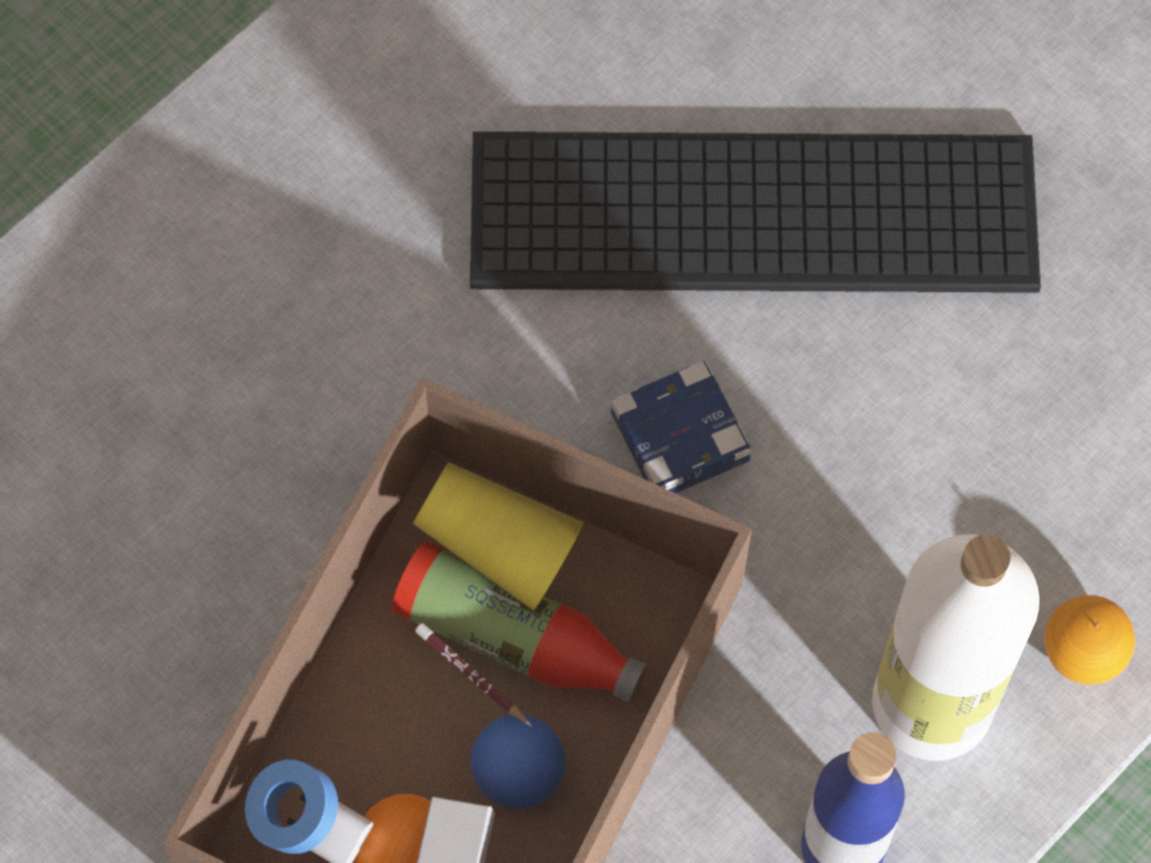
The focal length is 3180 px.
**How far away from the viewer does the surface at <587, 421> sit, in m?**
I'd estimate 2.38 m.

**Estimate how far from the lens the surface at <512, 862> is. Use m.**
Close to 2.25 m.

**i need the depth for the pencil at <470, 672>
Use m.**
The camera is 2.24 m from the pencil at <470, 672>.

**what is distance between the cup at <499, 531> and the surface at <587, 421>
Use m.**
approx 0.19 m

**How much greater is the camera distance to the surface at <633, 172> than to the bottle at <953, 645>, in m?**
0.38 m farther.

**From the camera, how far is the surface at <622, 417>, in m?**
Somewhere near 2.35 m.

**depth of the cup at <499, 531>
Use m.**
Roughly 2.22 m from the viewpoint.

